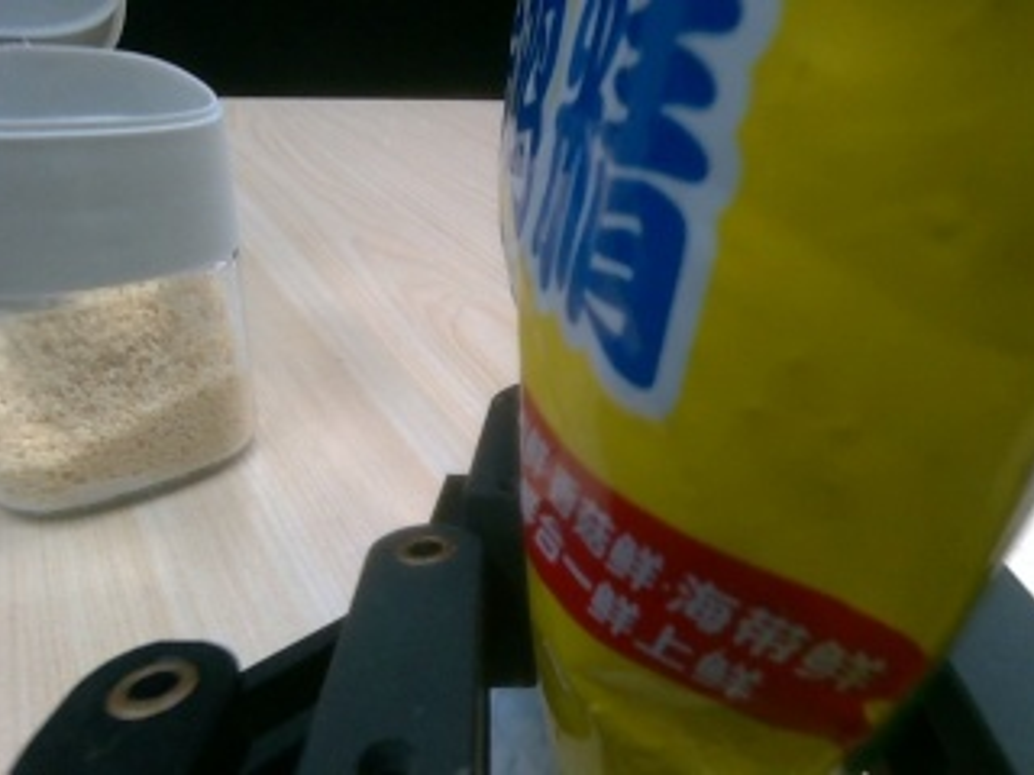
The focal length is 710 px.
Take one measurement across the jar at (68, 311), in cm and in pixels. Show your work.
Actual size ~ 12.4 cm
Endpoints: (44, 46), (86, 506)
Size in the image = sqrt((86 - 44)**2 + (506 - 46)**2) = 462 px
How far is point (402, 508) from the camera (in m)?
0.21
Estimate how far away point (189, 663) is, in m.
0.06
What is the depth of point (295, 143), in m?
0.48
